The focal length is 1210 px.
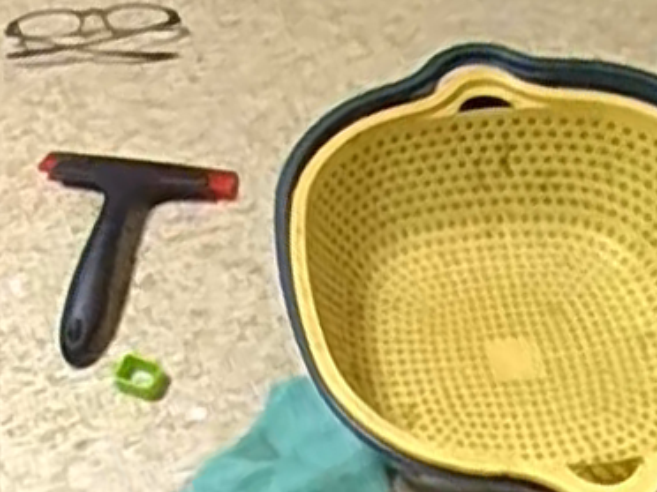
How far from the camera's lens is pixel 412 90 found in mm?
747

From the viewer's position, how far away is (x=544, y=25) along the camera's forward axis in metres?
0.934

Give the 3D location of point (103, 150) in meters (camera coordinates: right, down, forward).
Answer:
(-0.162, -0.068, 0.857)

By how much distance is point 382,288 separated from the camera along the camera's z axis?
29.75 inches

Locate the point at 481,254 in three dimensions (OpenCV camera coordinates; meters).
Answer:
(0.097, 0.005, 0.781)

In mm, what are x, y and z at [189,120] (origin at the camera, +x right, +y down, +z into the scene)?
(-102, -92, 883)

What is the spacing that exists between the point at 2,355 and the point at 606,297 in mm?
376

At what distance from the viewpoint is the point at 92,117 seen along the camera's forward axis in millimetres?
877

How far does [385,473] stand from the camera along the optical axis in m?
0.691

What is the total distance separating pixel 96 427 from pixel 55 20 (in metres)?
0.349

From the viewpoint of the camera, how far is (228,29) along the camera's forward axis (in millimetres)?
928

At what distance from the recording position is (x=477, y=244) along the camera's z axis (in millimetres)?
784

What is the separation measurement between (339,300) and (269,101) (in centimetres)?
22.0

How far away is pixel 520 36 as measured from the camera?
3.046 ft

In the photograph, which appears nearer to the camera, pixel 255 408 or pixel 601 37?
pixel 255 408

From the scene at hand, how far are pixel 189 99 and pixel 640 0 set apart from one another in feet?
1.160

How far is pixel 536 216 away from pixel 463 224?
0.046 m

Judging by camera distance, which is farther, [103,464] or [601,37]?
[601,37]

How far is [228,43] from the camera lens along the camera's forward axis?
921 mm

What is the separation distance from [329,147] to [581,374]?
20.2cm
